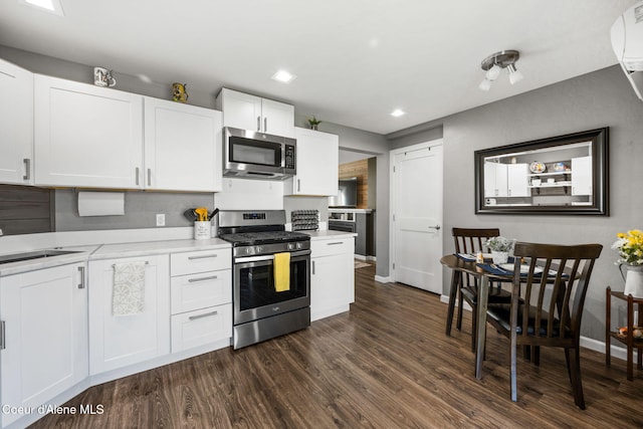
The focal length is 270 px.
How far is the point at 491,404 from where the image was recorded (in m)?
1.73

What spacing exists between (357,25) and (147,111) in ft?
6.00

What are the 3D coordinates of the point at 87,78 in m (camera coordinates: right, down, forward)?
(-2.01, -1.17, 2.34)

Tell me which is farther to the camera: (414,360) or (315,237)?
(315,237)

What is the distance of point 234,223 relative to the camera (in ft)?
9.68

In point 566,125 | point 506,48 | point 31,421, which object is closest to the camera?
point 31,421

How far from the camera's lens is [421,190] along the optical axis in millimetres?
4094

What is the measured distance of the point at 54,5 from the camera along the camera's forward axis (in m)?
1.64

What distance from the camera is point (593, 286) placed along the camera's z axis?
2412 mm

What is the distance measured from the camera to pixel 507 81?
260 centimetres

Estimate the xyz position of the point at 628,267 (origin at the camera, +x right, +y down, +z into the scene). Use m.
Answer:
(2.28, 0.40, 2.03)

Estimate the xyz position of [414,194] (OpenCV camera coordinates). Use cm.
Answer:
(143, -31, 420)

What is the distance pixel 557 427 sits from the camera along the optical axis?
5.06 feet

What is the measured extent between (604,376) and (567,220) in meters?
1.28

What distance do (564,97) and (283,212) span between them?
3051 mm

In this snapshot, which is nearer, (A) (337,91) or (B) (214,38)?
(B) (214,38)

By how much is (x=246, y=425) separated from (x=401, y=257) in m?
3.41

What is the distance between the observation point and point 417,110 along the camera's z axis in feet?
11.1

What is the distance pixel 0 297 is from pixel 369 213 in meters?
5.63

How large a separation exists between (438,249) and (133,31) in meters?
4.00

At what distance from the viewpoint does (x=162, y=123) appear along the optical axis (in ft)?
7.82

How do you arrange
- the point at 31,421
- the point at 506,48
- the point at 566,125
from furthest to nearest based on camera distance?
the point at 566,125
the point at 506,48
the point at 31,421

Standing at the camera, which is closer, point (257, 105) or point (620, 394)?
point (620, 394)
